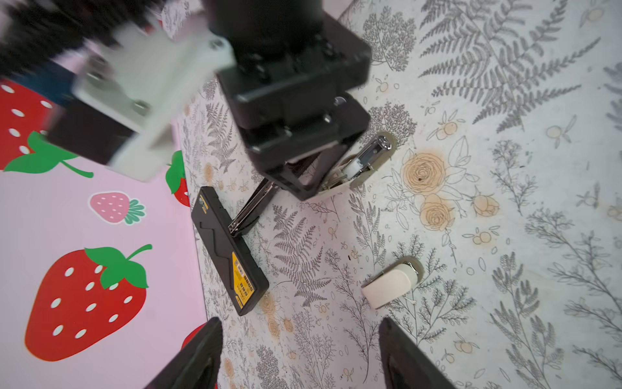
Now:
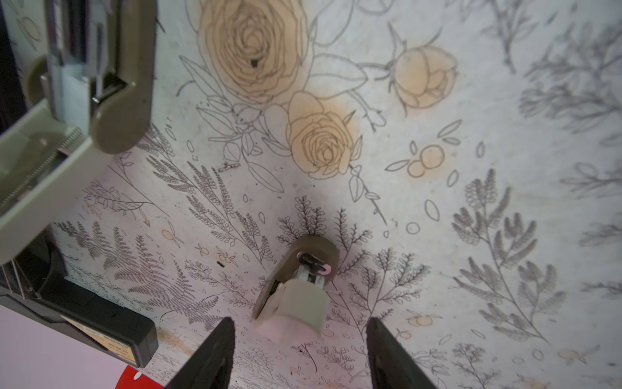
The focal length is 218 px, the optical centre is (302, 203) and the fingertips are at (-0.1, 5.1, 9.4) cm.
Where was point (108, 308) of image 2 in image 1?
[253, 262]
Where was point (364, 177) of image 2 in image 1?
[451, 235]
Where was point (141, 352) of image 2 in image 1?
[253, 300]
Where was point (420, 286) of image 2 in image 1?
[468, 314]
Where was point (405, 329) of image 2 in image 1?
[451, 352]
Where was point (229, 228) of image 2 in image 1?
[368, 238]
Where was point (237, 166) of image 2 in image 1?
[391, 211]
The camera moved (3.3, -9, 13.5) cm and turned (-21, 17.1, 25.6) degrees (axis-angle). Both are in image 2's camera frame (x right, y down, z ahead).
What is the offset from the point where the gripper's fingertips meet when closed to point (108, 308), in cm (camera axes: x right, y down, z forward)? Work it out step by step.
Match in image 1: (253, 262)
Lens distortion: small
Corrected for the turn = (253, 262) rotated by (21, -17.1, -25.6) degrees = (199, 216)
Parallax in y = 216 - 308 = -92 px
Pixels from centre = 216 - 203 = 13 px
Depth = (focal length · move down - pixels from centre · move ahead) / parallax = (218 · (-9) - 13 · 13.5) / (-92) = (-1962 - 175.5) / (-92) = -2137.5 / (-92) = 23.2 cm
Right of the camera ≈ -20.7 cm
Down from the camera ≈ 10.5 cm
From the fingertips = (right, down, depth) - fingertips = (-20.7, 10.5, 23.2) - (-0.1, 5.1, 9.4) = (-20.6, 5.4, 13.8) cm
If I closed now, would that point be between the fingertips? no
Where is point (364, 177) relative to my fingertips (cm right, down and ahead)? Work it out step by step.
Match in image 1: (451, 235)
Lens distortion: small
Corrected for the turn = (451, 235) rotated by (21, -17.1, -25.6) degrees = (359, 108)
Parallax in y = 108 - 177 = -69 px
Pixels from centre = 108 - 203 = -95 px
Depth = (focal length · move down - pixels from centre · move ahead) / parallax = (218 · (-9) - (-95) · 13.5) / (-69) = (-1962 - (-1282.5)) / (-69) = -679.5 / (-69) = 9.8 cm
Right of the camera = (x - centre x) · depth / focal length = (364 - 302) · 9.8 / 218 = 2.8 cm
Down from the camera = (y - centre y) · depth / focal length = (177 - 203) · 9.8 / 218 = -1.2 cm
From the fingertips = (right, down, depth) - fingertips = (2.8, -1.2, 9.8) - (-0.1, 5.1, 9.4) = (2.9, -6.3, 0.4) cm
If I closed now, would that point be between the fingertips? no
